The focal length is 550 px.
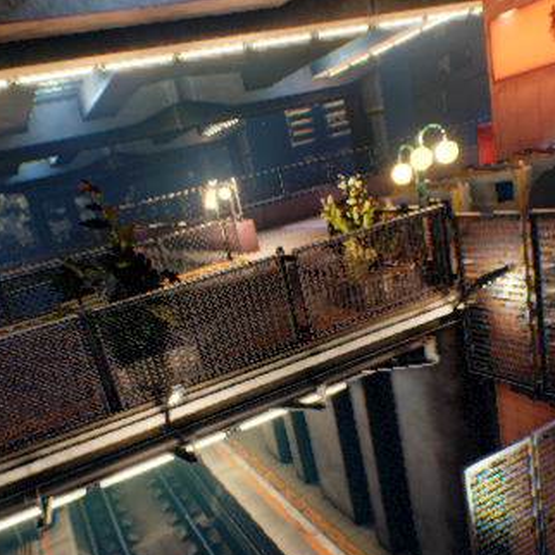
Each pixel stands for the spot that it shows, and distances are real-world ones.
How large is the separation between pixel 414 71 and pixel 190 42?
140ft

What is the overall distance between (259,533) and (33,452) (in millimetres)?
9797

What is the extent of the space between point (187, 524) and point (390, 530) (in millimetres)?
7540

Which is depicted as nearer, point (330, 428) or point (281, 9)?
point (330, 428)

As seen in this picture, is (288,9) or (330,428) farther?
(288,9)

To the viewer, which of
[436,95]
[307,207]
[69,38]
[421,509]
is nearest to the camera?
[421,509]

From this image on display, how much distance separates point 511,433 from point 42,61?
48.3 ft

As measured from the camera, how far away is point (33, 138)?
3426cm

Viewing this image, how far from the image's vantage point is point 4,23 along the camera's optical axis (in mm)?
13895

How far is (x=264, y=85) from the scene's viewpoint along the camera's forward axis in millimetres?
39506

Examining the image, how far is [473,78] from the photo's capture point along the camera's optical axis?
4974cm

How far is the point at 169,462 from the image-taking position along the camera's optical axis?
68.8 ft

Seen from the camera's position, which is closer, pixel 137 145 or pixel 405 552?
pixel 405 552

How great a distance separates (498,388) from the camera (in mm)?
8307

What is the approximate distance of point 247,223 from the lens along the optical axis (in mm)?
16953

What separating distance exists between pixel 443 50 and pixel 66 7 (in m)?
44.0

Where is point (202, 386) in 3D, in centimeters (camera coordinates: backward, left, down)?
(-657, 93, 137)

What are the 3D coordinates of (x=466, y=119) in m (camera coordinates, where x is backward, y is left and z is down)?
(-57.27, -18.17, -14.67)

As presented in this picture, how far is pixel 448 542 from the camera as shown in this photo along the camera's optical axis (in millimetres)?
9430

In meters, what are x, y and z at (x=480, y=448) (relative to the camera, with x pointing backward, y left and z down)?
(-8.86, -3.31, 2.87)

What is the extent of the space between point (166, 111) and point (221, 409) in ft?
115

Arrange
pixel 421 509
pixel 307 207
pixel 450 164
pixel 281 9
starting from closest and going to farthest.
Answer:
pixel 421 509, pixel 281 9, pixel 307 207, pixel 450 164

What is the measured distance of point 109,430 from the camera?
20.0 feet
